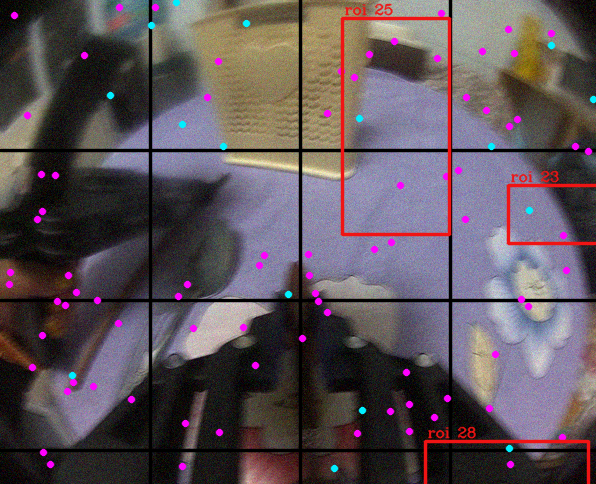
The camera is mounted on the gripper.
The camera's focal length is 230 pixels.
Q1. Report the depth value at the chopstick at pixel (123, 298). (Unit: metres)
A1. 0.14 m

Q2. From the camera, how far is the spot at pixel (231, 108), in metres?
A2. 0.17 m

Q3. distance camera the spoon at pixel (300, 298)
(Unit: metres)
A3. 0.12 m

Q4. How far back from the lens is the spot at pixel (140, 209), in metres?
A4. 0.09 m

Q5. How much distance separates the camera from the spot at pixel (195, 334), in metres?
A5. 0.12 m

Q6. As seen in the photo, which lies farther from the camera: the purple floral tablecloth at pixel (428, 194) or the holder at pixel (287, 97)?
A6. the purple floral tablecloth

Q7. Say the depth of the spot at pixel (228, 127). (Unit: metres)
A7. 0.19 m

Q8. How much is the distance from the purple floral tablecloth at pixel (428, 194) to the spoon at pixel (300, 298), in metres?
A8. 0.16 m

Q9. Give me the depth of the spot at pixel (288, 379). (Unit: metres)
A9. 0.11 m

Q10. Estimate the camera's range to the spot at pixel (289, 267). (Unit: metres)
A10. 0.14 m

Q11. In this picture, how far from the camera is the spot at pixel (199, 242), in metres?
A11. 0.15 m

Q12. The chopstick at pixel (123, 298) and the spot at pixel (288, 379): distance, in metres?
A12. 0.14 m

